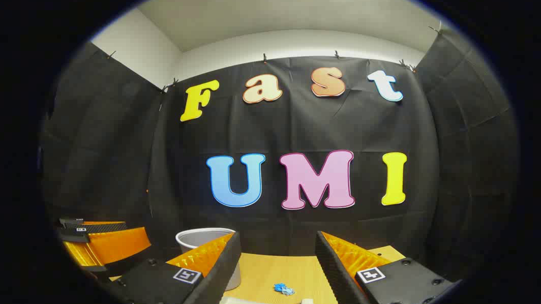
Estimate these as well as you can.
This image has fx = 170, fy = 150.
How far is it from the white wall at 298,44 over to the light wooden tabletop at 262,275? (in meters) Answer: 1.812 m
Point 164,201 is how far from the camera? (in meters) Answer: 0.925 m
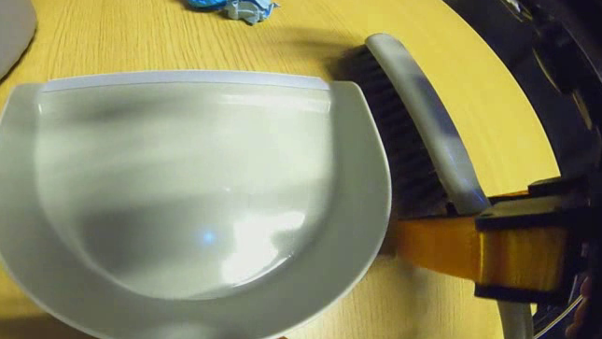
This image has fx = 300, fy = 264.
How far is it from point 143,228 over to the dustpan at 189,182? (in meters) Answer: 0.038 m
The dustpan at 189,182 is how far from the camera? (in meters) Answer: 0.153 m
